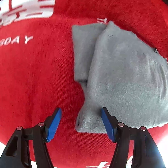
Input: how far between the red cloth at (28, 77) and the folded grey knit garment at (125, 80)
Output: 8.2 inches
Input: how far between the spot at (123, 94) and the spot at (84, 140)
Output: 4.9 inches
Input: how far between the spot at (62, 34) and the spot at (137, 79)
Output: 8.6 inches
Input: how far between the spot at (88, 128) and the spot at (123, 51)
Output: 7.0 inches
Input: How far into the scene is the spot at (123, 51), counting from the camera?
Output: 6.3 inches
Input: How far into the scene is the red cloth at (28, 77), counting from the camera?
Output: 5.9 inches
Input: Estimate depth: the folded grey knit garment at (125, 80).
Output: 5.8 inches
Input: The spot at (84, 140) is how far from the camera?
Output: 5.6 inches
